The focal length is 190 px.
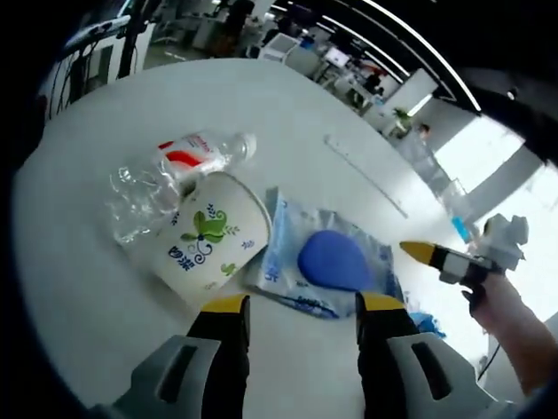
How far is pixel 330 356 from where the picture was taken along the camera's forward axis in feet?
0.472

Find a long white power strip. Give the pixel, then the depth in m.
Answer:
(364, 173), 0.404 m

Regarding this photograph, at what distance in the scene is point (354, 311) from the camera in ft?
0.589

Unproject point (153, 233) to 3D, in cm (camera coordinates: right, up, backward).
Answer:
(-11.2, -2.0, -13.8)

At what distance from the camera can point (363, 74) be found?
4.079 metres

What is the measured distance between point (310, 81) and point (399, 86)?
5110 mm

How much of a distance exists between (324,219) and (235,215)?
140 millimetres

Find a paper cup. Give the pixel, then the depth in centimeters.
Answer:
(209,235), 10.6 centimeters

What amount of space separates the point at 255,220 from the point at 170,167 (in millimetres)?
76

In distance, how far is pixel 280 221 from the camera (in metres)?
0.191

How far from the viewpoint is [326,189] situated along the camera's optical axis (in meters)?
0.290

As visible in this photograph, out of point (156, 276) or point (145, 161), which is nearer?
point (156, 276)

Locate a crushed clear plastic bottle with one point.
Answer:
[168,175]

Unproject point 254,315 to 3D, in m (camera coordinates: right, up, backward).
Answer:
(-0.023, -0.091, -0.143)

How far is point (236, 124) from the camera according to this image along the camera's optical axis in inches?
10.91

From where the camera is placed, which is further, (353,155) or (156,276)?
(353,155)

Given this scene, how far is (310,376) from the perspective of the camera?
4.88 inches

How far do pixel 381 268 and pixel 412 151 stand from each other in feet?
4.874

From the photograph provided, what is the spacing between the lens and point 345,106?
2.505 ft

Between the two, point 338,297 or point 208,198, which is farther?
point 338,297
